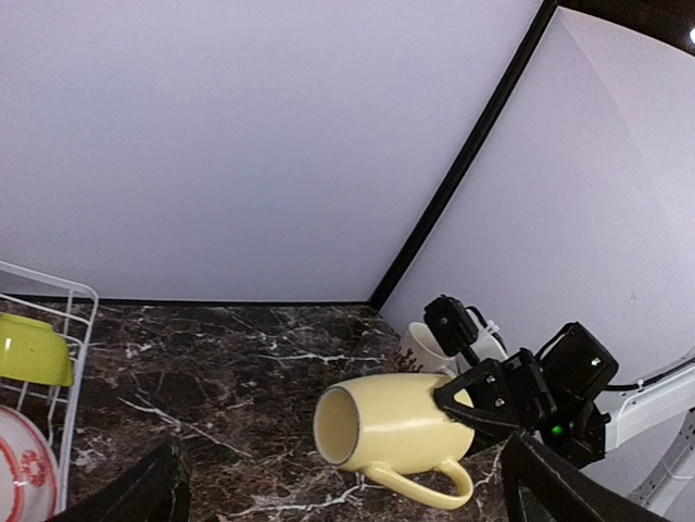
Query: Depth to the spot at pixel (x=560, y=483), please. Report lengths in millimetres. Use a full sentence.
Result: The camera is separated from the spot at pixel (x=560, y=483) by 61 mm.
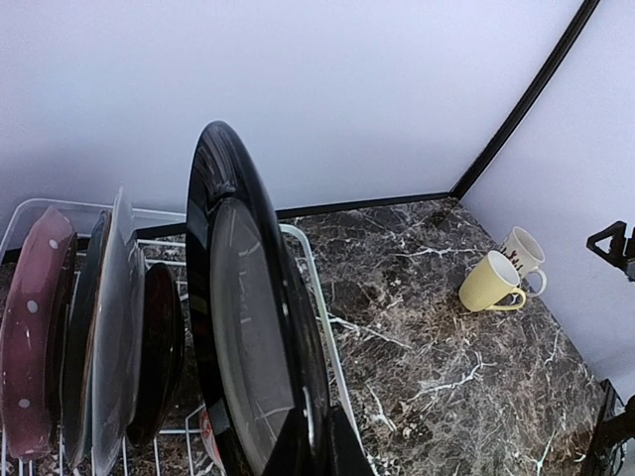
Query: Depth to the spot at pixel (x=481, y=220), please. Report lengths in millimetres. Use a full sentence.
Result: The camera is separated from the spot at pixel (x=481, y=220) by 929 mm.
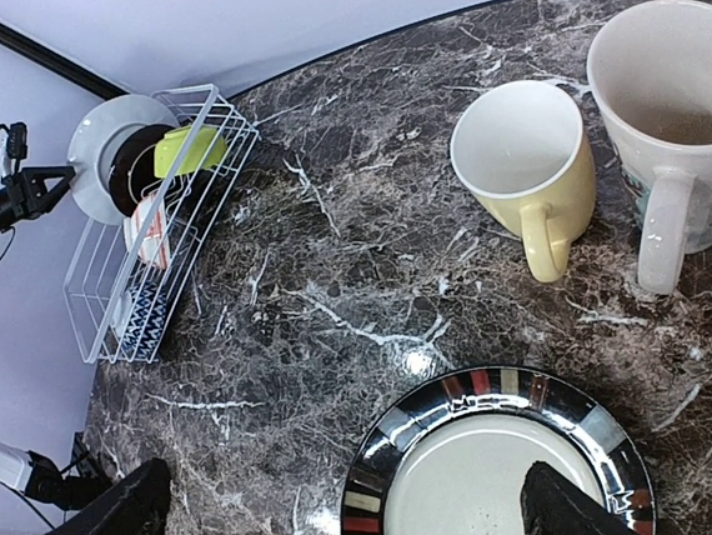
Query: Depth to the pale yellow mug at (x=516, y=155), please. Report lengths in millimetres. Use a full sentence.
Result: The camera is separated from the pale yellow mug at (x=516, y=155) by 257 mm.
